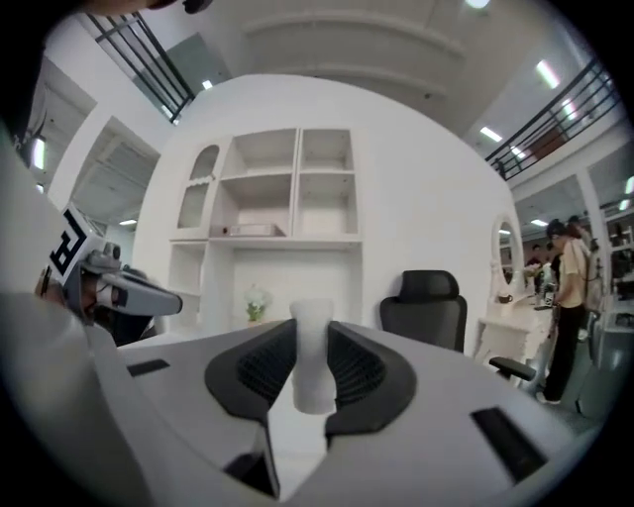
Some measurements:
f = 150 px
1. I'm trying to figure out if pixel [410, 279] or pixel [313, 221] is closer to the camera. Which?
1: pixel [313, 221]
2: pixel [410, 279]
2: pixel [410, 279]
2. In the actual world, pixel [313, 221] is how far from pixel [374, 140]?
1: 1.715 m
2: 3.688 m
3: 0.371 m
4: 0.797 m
4: 0.797 m
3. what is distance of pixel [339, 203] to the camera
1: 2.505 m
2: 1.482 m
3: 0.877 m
3: 0.877 m
